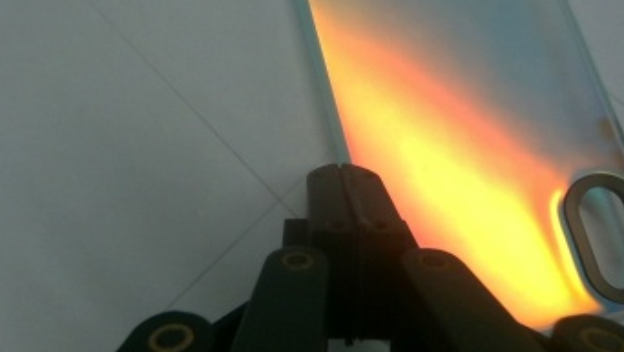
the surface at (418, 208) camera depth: 11.7 cm
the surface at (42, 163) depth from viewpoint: 13.4 cm
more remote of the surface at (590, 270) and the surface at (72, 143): the surface at (72, 143)
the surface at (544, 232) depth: 11.4 cm
